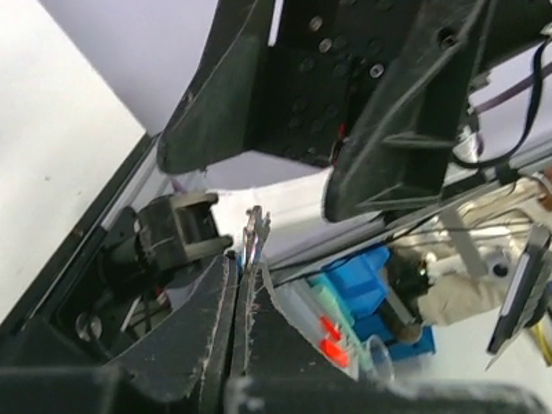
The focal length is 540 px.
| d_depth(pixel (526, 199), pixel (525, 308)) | 97.9 cm. |
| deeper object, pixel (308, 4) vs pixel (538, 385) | Pixel (538, 385). |
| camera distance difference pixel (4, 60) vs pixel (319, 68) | 35.5 cm. |
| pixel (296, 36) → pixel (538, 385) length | 258.7 cm. |
